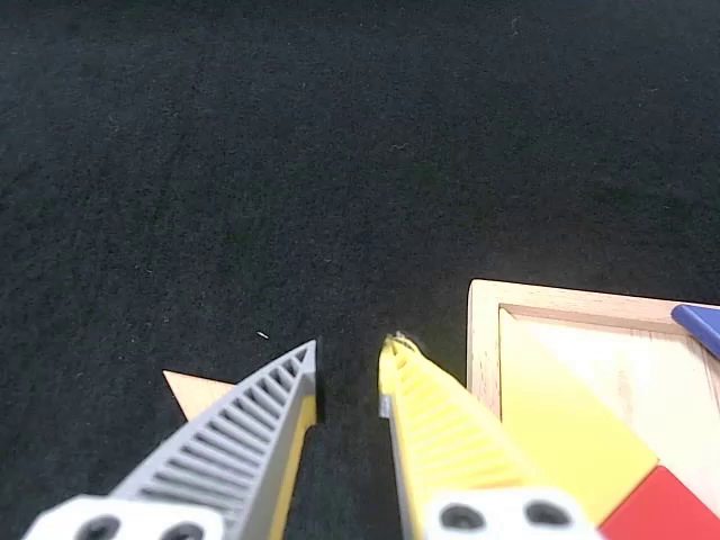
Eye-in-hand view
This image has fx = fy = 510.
| nearer of the surface at <593, 324> and the surface at <109, 43> | the surface at <593, 324> |
| nearer of the surface at <171, 413> and the surface at <644, 134> | the surface at <171, 413> |
| the surface at <149, 75> depth value | 26.7 cm |
| the surface at <208, 118> range from camera | 25.0 cm |
| the surface at <306, 36> camera depth | 27.9 cm |
